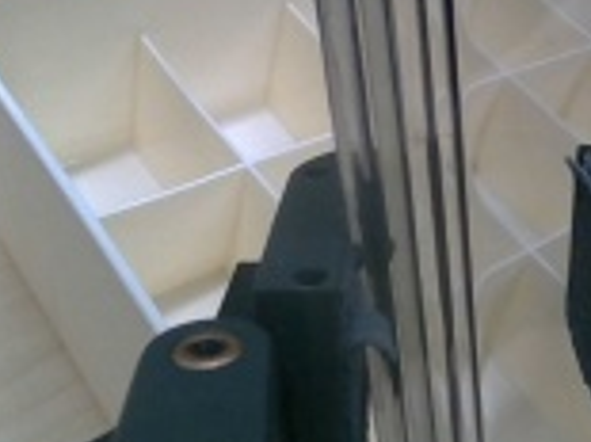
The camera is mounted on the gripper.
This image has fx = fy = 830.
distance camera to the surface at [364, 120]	8.1 centimeters
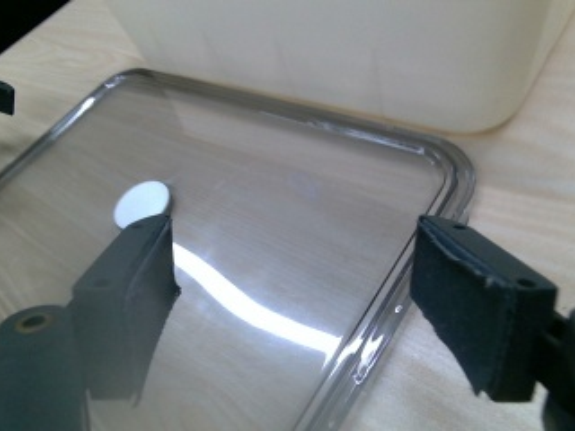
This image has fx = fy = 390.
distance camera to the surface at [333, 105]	22.6 centimeters
